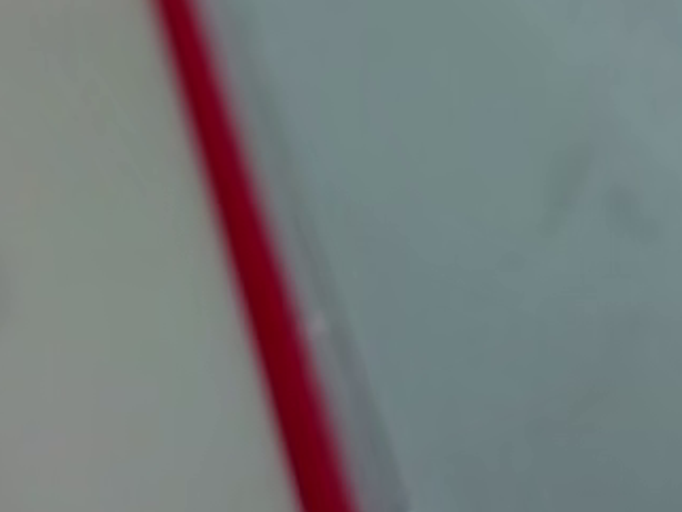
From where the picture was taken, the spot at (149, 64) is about 35 cm away.
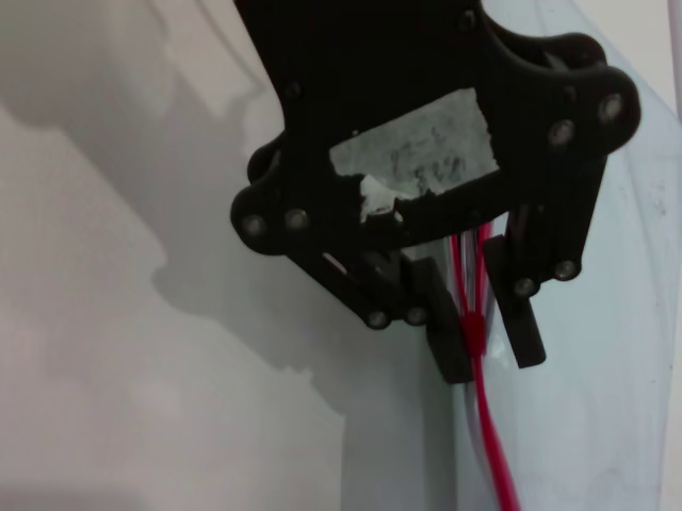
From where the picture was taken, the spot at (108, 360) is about 19 cm away.
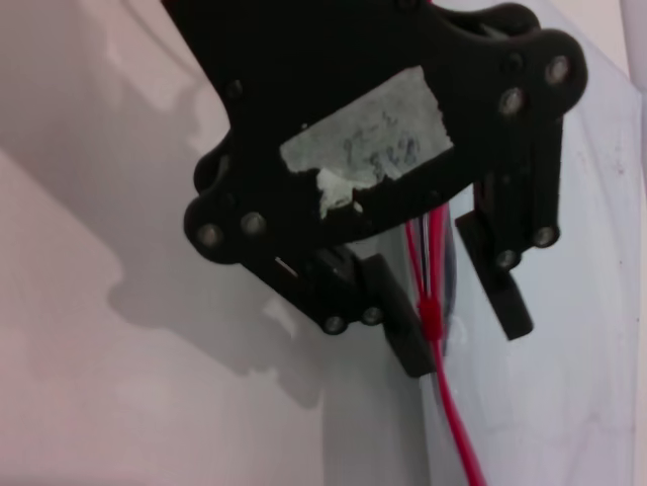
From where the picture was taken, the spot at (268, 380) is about 22 cm away.
